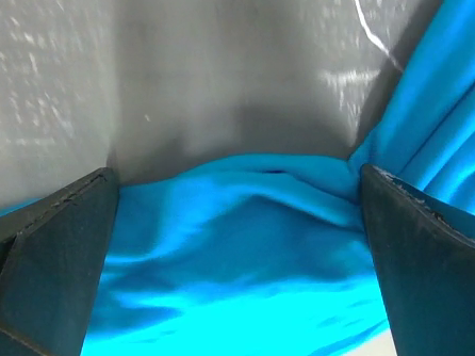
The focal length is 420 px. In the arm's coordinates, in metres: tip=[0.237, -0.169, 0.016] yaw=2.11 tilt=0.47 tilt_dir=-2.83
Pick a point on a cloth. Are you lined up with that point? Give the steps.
Cloth: at (239, 273)
Going straight down, the gripper lands at: (235, 175)
Error right in the picture ≈ -0.002 m
Error up in the picture ≈ -0.023 m
Picture right, in the arm's axes = (cos(yaw), sin(yaw)) = (cos(2.11), sin(2.11)) = (-0.513, 0.858)
Picture up, in the arm's axes = (-sin(yaw), cos(yaw)) = (-0.858, -0.513)
Move = error right · picture right + error up · picture up = -0.002 · (-0.513, 0.858) + (-0.023) · (-0.858, -0.513) = (0.021, 0.010) m
Target = tip + move = (0.237, -0.169) + (0.021, 0.010) = (0.258, -0.159) m
Distance to move = √(0.021² + 0.010²) = 0.023 m
Lined up (within 0.02 m)? 0.023 ≥ 0.02, so no
